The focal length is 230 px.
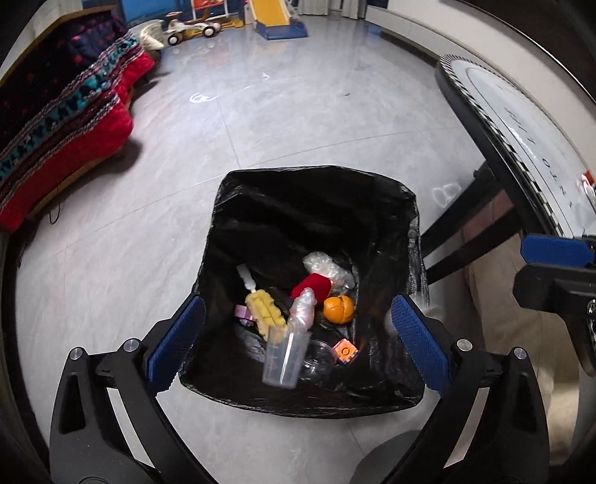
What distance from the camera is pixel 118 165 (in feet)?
2.173

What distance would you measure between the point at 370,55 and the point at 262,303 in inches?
70.19

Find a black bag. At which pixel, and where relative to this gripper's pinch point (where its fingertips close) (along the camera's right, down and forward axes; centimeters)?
[320, 194], offset (3.5, -11.1, 25.7)

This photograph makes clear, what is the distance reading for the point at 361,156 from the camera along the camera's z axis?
69.5 cm

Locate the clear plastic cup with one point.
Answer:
(285, 357)

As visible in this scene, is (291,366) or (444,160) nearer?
(291,366)

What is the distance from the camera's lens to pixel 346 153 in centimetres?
69.8

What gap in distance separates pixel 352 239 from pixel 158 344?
0.437m

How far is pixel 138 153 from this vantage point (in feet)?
2.258

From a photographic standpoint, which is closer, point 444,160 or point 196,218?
point 196,218

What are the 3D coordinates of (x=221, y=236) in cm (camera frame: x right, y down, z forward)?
(-11.8, -0.3, 33.7)

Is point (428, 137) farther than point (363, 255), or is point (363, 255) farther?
point (428, 137)

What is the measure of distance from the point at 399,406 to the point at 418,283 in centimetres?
16.6

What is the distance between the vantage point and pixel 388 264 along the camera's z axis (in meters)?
0.358

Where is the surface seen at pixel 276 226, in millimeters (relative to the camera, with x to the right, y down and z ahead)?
(-40, -22, 411)

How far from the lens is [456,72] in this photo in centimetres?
23.2

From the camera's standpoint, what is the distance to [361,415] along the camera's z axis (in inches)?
8.28

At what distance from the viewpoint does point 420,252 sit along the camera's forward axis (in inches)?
11.72

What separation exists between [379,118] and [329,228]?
0.649 m
